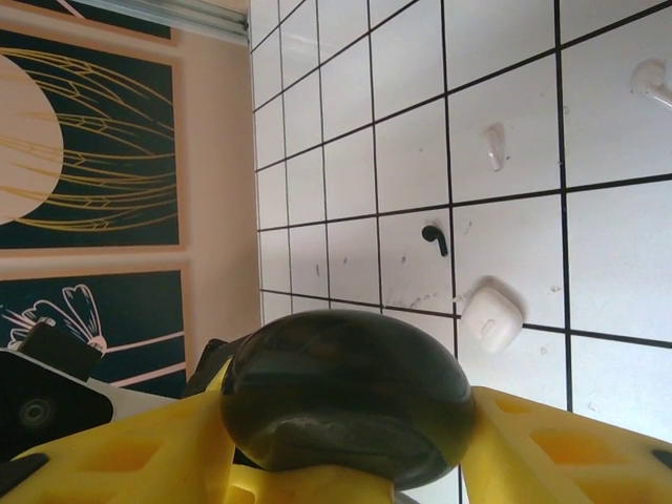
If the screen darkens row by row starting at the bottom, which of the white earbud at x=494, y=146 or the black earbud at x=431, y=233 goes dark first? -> the black earbud
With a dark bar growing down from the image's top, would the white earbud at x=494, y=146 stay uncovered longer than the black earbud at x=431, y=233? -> no
